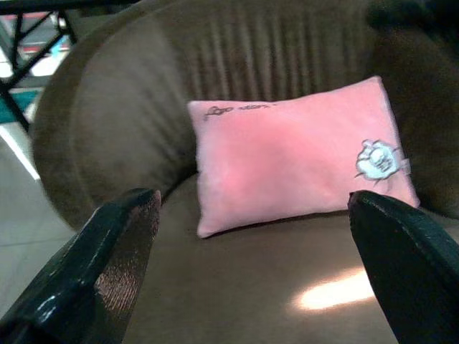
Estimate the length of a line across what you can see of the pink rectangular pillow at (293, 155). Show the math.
True size ≈ 36.7 cm
Edges: (198, 169), (399, 140)
Size in pixels = √((399 - 198)² + (169 - 140)²) = 203 px
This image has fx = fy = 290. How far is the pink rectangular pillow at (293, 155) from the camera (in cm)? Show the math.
Distance = focal length · true size / size in pixels = 290 · 36.7 / 203 = 52.4 cm
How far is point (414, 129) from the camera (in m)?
0.546
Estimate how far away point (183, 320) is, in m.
0.427
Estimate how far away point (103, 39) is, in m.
0.516
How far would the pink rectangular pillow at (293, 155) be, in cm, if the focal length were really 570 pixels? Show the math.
Distance = focal length · true size / size in pixels = 570 · 36.7 / 203 = 103.0 cm
